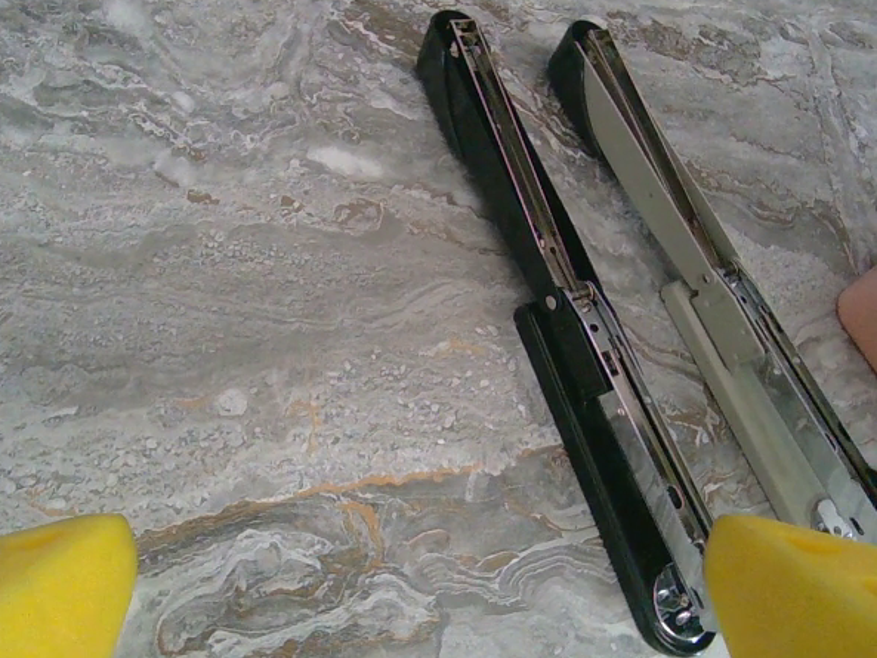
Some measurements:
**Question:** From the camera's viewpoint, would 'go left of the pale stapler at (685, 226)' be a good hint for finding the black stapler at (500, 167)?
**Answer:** yes

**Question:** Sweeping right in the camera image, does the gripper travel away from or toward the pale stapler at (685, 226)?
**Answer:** toward

